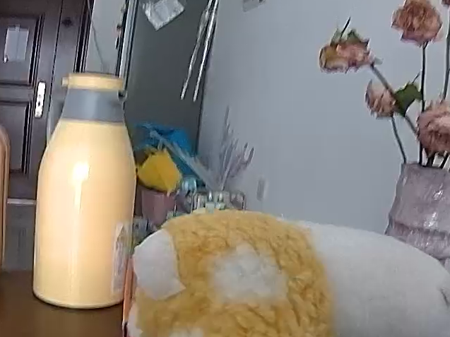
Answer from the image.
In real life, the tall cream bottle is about 0.315 m long.
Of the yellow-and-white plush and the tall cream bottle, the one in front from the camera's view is the yellow-and-white plush.
